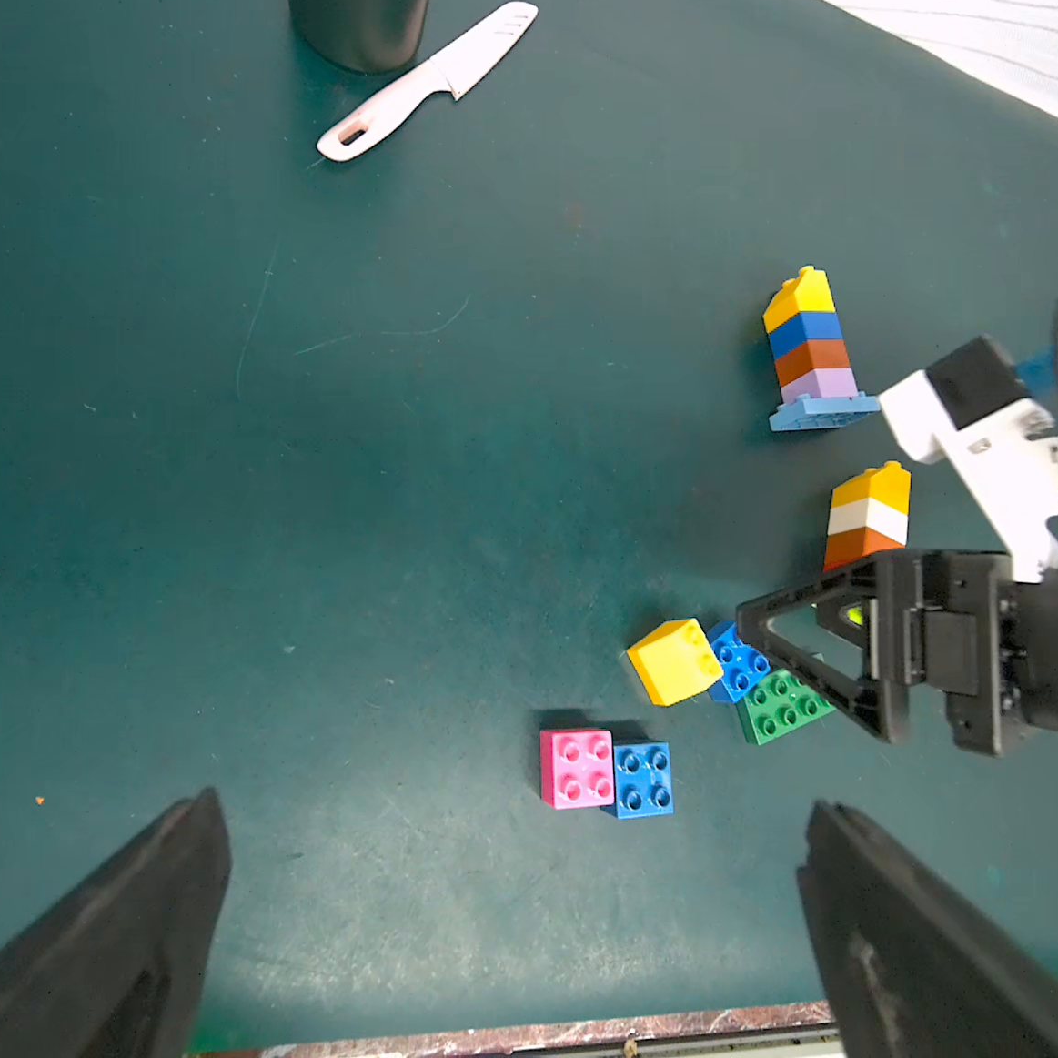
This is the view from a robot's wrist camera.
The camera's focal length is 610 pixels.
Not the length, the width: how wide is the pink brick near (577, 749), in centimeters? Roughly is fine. About 4 centimeters.
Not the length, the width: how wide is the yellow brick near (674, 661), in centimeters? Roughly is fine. About 4 centimeters.
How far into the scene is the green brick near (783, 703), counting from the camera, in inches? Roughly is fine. About 13 inches.
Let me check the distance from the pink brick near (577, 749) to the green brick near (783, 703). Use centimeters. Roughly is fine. About 13 centimeters.
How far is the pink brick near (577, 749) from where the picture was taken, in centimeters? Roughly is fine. About 30 centimeters.
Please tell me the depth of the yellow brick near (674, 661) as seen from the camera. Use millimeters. About 317 millimeters.
